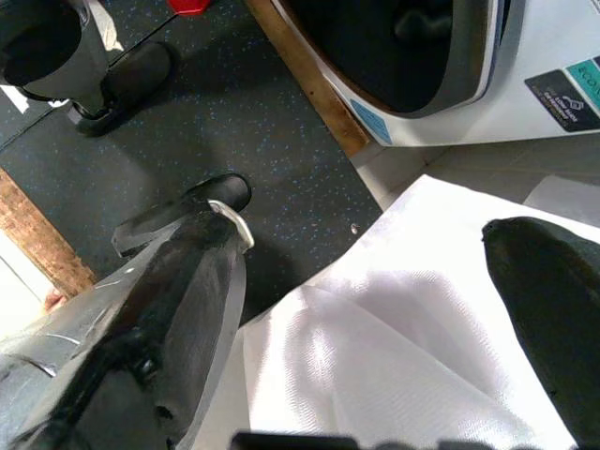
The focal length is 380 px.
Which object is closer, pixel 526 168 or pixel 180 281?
pixel 180 281

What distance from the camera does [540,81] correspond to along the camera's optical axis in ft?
0.782

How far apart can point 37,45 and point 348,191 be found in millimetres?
468

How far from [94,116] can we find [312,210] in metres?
0.367

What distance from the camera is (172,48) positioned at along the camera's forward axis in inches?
23.25

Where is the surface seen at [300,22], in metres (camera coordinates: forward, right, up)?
(0.566, 0.001, 0.295)

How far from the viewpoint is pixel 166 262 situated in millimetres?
72

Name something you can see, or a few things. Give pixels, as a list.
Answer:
- white sheet [394,355]

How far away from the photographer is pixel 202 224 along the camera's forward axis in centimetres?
8.9

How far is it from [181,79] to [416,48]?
0.357 metres

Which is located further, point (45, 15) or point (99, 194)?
point (99, 194)

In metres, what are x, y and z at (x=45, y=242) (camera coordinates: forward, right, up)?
(0.661, -0.443, -0.038)

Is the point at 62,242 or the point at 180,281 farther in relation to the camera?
the point at 62,242

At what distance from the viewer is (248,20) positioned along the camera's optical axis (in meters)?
0.592

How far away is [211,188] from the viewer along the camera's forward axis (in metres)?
0.604

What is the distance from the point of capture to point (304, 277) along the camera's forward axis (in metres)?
0.660

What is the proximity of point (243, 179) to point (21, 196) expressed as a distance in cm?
37.8

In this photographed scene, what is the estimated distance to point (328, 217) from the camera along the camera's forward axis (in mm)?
649
